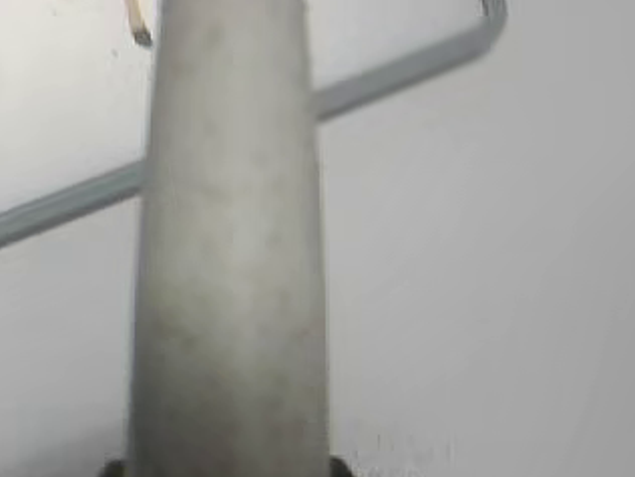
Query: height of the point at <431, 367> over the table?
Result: 0.0 centimetres
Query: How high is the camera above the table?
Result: 33.3 centimetres
